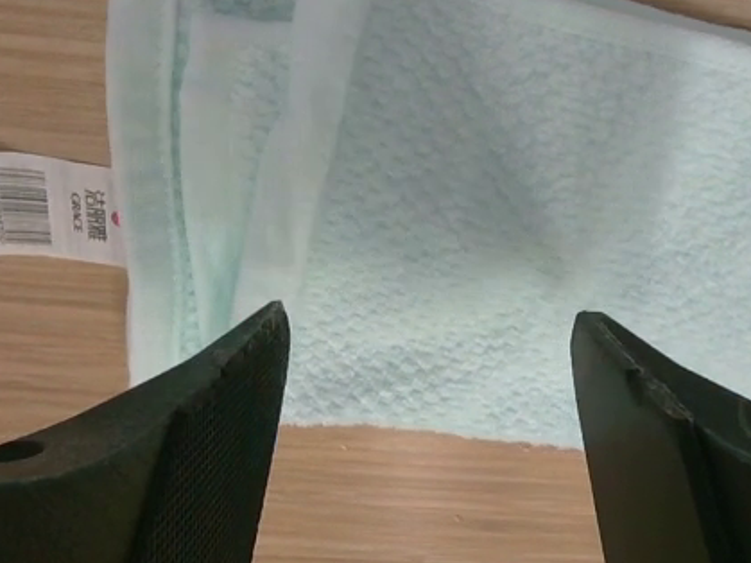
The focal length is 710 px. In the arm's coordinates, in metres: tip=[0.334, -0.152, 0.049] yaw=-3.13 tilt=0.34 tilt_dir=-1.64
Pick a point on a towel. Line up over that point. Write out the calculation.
Towel: pixel (440, 149)
Going straight down, the gripper lands at: (433, 257)
Offset right in the image ~ 0.001 m
Offset up in the image ~ 0.027 m
Image right, in the arm's axes = (cos(yaw), sin(yaw)) = (cos(-3.13), sin(-3.13)) = (-1.000, -0.012)
Image up, in the arm's axes = (-sin(yaw), cos(yaw)) = (0.012, -1.000)
Move = offset right * image right + offset up * image up = 0.001 * (-1.000, -0.012) + 0.027 * (0.012, -1.000) = (-0.001, -0.027) m
Goal = tip + move = (0.334, -0.152) + (-0.001, -0.027) = (0.333, -0.179) m
Distance to move = sqrt((-0.001)**2 + (-0.027)**2) = 0.027 m
Lined up before the move (within 0.02 m)? 0.027 >= 0.02, so no
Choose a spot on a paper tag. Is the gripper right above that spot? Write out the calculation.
Paper tag: pixel (25, 203)
Going straight down, the gripper lands at: (433, 257)
Offset right in the image ~ -0.102 m
Offset up in the image ~ 0.010 m
Image right, in the arm's axes = (cos(yaw), sin(yaw)) = (cos(-3.13), sin(-3.13)) = (-1.000, -0.012)
Image up, in the arm's axes = (-sin(yaw), cos(yaw)) = (0.012, -1.000)
Move = offset right * image right + offset up * image up = -0.102 * (-1.000, -0.012) + 0.010 * (0.012, -1.000) = (0.102, -0.009) m
Goal = tip + move = (0.334, -0.152) + (0.102, -0.009) = (0.436, -0.161) m
Distance to move = sqrt(0.102**2 + (-0.009)**2) = 0.102 m
Lined up (within 0.02 m)? 0.102 >= 0.02, so no
